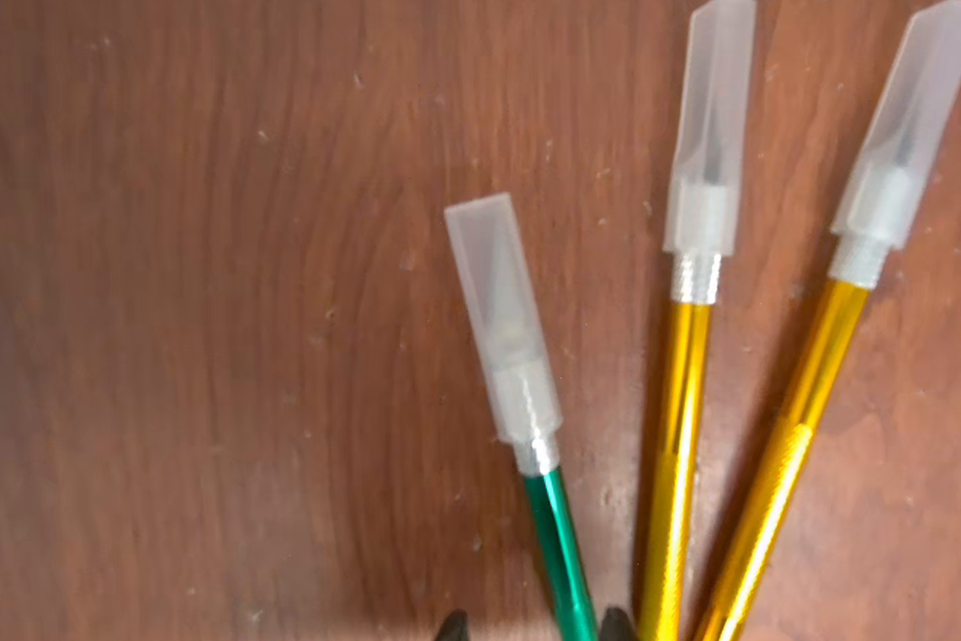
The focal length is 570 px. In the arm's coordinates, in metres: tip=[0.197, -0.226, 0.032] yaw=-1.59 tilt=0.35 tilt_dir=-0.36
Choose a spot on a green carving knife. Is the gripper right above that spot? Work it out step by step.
Green carving knife: at (561, 555)
Where the gripper would land: (528, 557)
Error right in the picture ≈ 0.006 m
Error up in the picture ≈ 0.003 m
Picture right, in the arm's axes = (cos(yaw), sin(yaw)) = (cos(-1.59), sin(-1.59)) = (-0.019, -1.000)
Picture up, in the arm's axes = (-sin(yaw), cos(yaw)) = (1.000, -0.019)
Move = error right × picture right + error up × picture up = 0.006 × (-0.019, -1.000) + 0.003 × (1.000, -0.019) = (0.003, -0.006) m
New position = tip + move = (0.197, -0.226) + (0.003, -0.006) = (0.200, -0.232) m
Distance to move = √(0.003² + (-0.006)²) = 0.007 m
Lined up (within 0.02 m)? 0.007 < 0.02, so yes
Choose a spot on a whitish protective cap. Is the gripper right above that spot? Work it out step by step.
Whitish protective cap: at (496, 301)
Where the gripper would land: (528, 557)
Error right in the picture ≈ -0.006 m
Error up in the picture ≈ 0.050 m
Picture right, in the arm's axes = (cos(yaw), sin(yaw)) = (cos(-1.59), sin(-1.59)) = (-0.019, -1.000)
Picture up, in the arm's axes = (-sin(yaw), cos(yaw)) = (1.000, -0.019)
Move = error right × picture right + error up × picture up = -0.006 × (-0.019, -1.000) + 0.050 × (1.000, -0.019) = (0.050, 0.005) m
New position = tip + move = (0.197, -0.226) + (0.050, 0.005) = (0.247, -0.221) m
Distance to move = √(0.050² + 0.005²) = 0.050 m
Lined up (within 0.02 m)? 0.050 ≥ 0.02, so no
